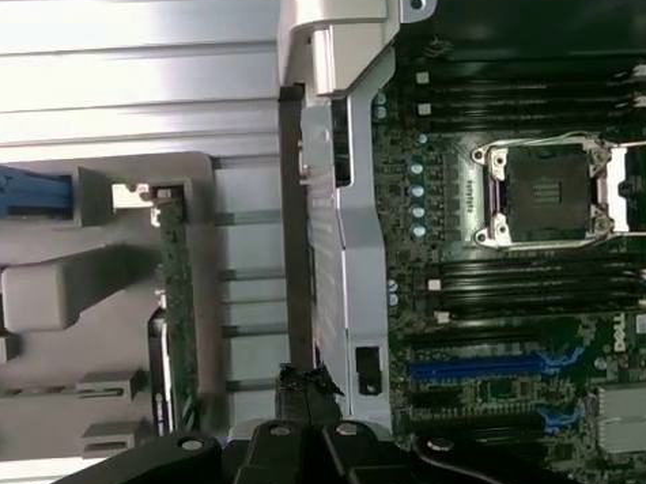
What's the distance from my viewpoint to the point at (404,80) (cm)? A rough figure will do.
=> 36 cm
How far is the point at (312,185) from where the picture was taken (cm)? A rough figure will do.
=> 33 cm
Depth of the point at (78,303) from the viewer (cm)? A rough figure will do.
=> 25 cm
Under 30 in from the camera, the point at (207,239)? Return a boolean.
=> True
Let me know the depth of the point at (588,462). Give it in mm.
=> 394 mm
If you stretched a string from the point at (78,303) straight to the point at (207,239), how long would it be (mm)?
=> 131 mm
